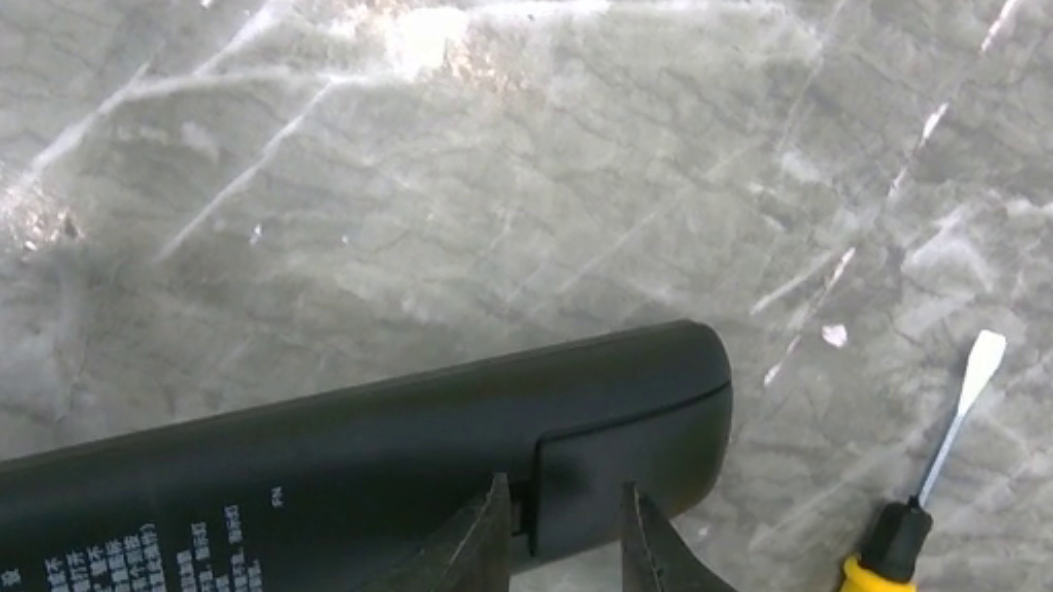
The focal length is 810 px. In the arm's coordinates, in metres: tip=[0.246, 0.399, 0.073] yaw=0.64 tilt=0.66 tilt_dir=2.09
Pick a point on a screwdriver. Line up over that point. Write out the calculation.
Screwdriver: at (876, 588)
Going straight down, the gripper lands at: (561, 496)
Error right in the image: about 0.083 m
Error up in the image: about -0.041 m
Image right, in the arm's axes = (cos(yaw), sin(yaw)) = (cos(0.64), sin(0.64)) = (0.802, 0.597)
Image up, in the arm's axes = (-sin(yaw), cos(yaw)) = (-0.597, 0.802)
Move = error right * image right + error up * image up = 0.083 * (0.802, 0.597) + (-0.041) * (-0.597, 0.802) = (0.091, 0.017) m
New position = tip + move = (0.246, 0.399) + (0.091, 0.017) = (0.337, 0.416) m
Length of the move = sqrt(0.091^2 + 0.017^2) = 0.093 m
Lined up before moving (within 0.02 m)? 0.093 >= 0.02, so no
